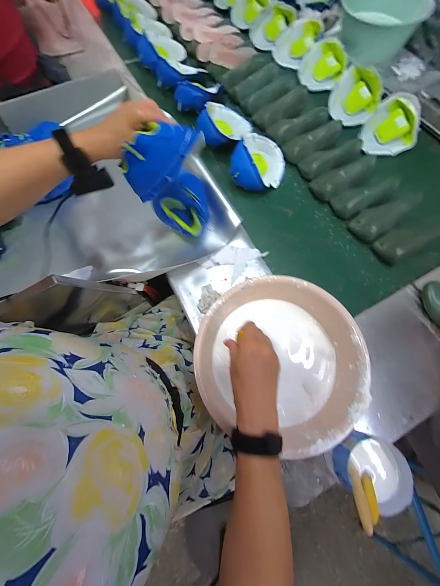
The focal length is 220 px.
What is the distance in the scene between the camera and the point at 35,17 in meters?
0.975

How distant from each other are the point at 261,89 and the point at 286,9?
49.3 centimetres

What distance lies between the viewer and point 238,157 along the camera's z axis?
65.4 centimetres

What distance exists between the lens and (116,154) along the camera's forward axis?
14.19 inches

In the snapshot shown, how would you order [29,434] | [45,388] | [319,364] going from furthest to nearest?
[319,364], [45,388], [29,434]

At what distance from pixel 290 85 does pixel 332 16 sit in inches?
23.69

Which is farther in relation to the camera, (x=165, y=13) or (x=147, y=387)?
(x=165, y=13)

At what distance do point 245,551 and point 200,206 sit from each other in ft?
1.957

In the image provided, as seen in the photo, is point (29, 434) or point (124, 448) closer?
point (29, 434)

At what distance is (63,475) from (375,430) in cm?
54.1

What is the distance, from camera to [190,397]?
432mm

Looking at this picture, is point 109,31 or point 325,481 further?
point 109,31

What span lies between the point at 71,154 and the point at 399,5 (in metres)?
1.327

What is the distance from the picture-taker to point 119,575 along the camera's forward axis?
174 mm

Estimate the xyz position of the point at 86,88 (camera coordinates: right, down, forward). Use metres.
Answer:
(-0.415, -0.636, 0.690)

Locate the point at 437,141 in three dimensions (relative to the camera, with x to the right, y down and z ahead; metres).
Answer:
(0.751, -0.523, 0.767)

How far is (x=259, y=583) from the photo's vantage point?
212 mm

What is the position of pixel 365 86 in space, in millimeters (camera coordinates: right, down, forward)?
(520, -738, 792)

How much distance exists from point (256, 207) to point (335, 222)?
249 mm

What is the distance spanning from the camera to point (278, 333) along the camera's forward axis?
55.6cm

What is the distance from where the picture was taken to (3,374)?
0.198 meters

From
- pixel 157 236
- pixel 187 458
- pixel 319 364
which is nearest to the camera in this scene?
pixel 187 458

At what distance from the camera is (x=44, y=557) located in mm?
141
